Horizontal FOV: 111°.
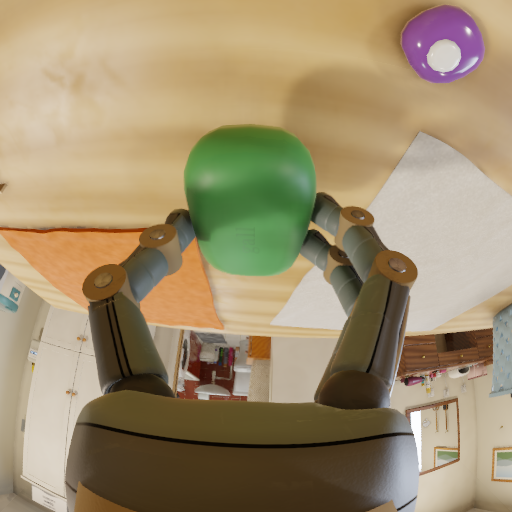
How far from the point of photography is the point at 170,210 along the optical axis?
188mm

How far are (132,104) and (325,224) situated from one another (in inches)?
4.58

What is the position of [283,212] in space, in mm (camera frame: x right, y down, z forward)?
(10, -15, 92)

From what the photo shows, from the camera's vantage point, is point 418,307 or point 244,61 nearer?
point 244,61

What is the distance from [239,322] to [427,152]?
34.6 centimetres

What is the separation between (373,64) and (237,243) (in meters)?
0.106

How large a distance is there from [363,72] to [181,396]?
452.2 cm

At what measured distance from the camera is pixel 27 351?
6.167 feet

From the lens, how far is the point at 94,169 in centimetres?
15.2

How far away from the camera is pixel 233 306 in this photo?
1.132 ft

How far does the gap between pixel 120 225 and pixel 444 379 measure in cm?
305.1

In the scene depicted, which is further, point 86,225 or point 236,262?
point 86,225

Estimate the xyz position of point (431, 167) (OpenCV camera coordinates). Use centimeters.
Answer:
(11.2, -5.6, 13.7)

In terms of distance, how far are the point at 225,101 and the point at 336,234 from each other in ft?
0.277

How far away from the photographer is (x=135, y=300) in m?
0.085

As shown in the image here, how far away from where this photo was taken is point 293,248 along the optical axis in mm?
113

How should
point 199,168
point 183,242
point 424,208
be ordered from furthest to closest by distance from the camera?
point 424,208 > point 183,242 > point 199,168

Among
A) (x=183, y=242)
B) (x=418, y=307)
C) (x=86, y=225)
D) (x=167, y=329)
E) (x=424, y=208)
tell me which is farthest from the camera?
(x=167, y=329)

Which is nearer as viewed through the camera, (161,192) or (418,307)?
(161,192)

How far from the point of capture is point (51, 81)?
0.093m

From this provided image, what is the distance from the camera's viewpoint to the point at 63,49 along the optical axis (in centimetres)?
7.9

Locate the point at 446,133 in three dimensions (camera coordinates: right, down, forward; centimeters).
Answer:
(11.1, -7.1, 11.4)

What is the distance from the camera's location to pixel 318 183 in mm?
160
